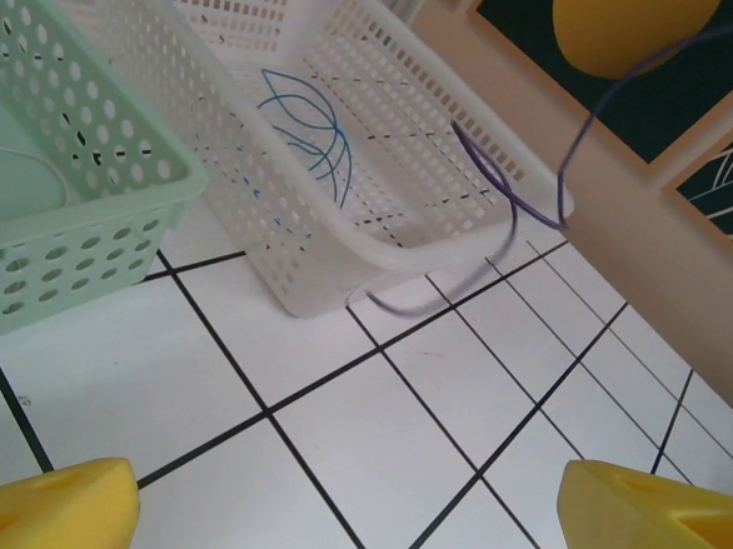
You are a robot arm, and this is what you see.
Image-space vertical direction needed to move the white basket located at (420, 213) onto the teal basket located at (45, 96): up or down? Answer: up
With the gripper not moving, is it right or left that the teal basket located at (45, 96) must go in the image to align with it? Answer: right
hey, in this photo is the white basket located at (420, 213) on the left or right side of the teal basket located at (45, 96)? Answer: right
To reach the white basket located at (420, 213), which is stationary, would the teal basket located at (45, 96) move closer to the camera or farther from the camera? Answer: farther
